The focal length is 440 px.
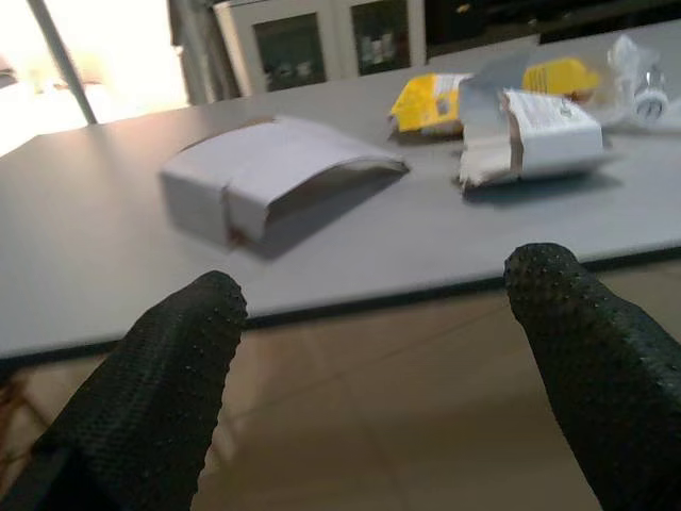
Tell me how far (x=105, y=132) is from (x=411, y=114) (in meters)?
0.62

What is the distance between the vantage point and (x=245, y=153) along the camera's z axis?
0.40 meters

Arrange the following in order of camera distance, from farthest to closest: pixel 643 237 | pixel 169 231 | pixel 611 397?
1. pixel 169 231
2. pixel 643 237
3. pixel 611 397

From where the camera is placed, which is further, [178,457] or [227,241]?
[227,241]

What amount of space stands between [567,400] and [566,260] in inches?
1.05

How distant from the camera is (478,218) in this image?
36.1 centimetres

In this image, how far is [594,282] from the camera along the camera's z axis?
79 mm

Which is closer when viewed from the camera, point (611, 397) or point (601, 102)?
point (611, 397)

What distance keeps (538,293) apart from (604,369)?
0.89 inches

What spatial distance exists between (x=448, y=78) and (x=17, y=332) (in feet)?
1.58

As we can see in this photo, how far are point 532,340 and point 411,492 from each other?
870mm

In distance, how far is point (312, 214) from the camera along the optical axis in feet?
1.34

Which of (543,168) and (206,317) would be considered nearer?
(206,317)

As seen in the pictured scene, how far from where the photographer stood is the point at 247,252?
0.37 m

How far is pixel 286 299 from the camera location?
316mm

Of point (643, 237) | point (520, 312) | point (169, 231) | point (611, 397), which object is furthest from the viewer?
point (169, 231)

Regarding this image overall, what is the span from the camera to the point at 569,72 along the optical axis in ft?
1.30

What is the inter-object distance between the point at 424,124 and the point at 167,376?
44.8 centimetres

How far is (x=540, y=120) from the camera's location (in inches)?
12.78

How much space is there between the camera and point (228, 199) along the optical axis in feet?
1.14

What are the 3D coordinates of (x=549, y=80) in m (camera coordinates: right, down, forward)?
(0.192, -0.166, 0.403)

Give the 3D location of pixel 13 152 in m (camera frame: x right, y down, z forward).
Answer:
(-0.603, -0.191, 0.784)

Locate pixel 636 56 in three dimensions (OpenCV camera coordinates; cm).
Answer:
(25.7, -17.7, 37.8)
